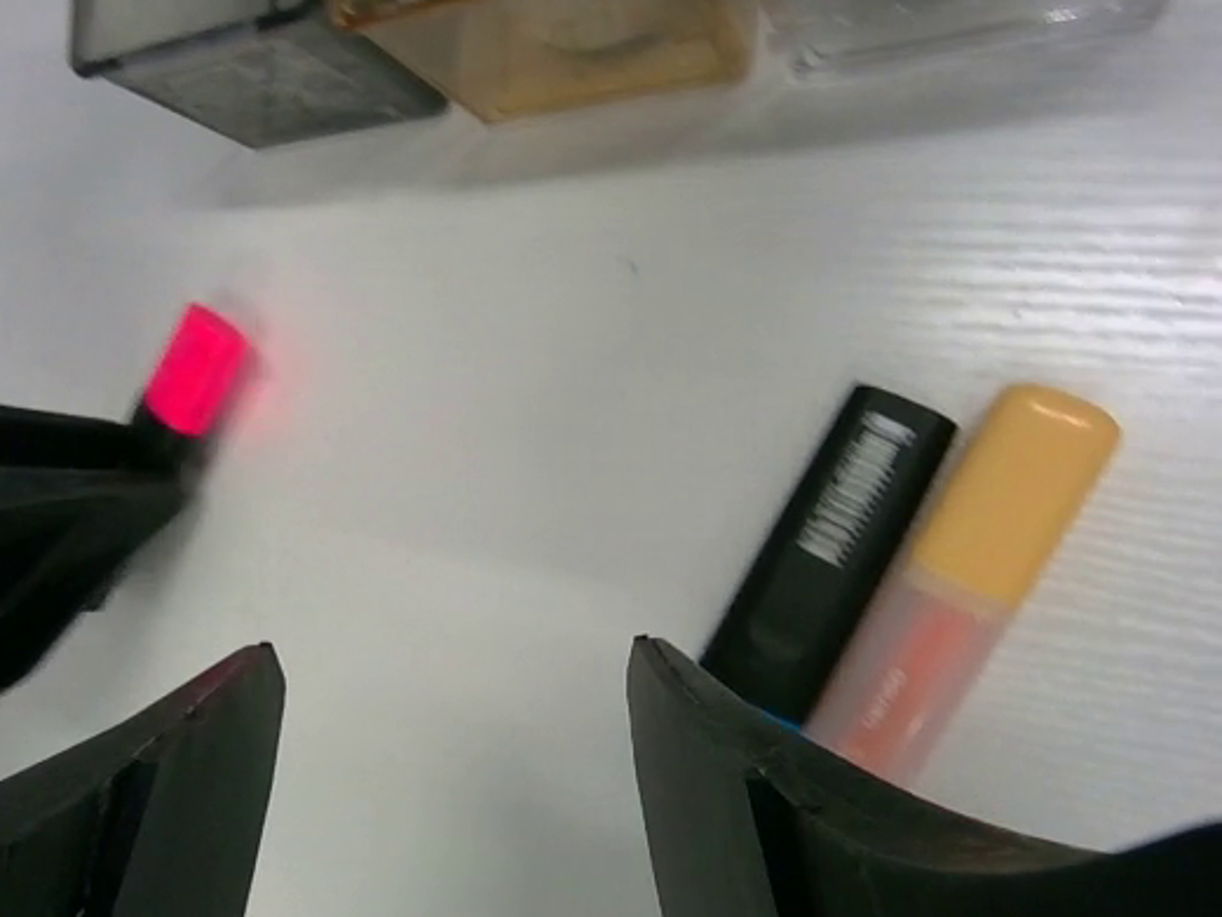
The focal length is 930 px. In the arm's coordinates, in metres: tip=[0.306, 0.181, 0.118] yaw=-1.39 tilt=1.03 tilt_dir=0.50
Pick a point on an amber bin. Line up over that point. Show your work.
Amber bin: pixel (514, 45)
Spot straight below the gripper: (642, 642)
Gap right in the picture ≈ -0.011 m
Gap up in the picture ≈ 0.135 m
Picture right, in the arm's axes = (cos(yaw), sin(yaw)) = (cos(-1.39), sin(-1.39)) = (0.180, -0.984)
Picture up, in the arm's axes = (-sin(yaw), cos(yaw)) = (0.984, 0.180)
Move = gap right · picture right + gap up · picture up = -0.011 · (0.180, -0.984) + 0.135 · (0.984, 0.180) = (0.131, 0.035) m
Goal = tip + move = (0.306, 0.181) + (0.131, 0.035) = (0.437, 0.216) m
Distance to move = √(0.131² + 0.035²) = 0.136 m
Lined up before moving (within 0.02 m)? 0.136 ≥ 0.02, so no
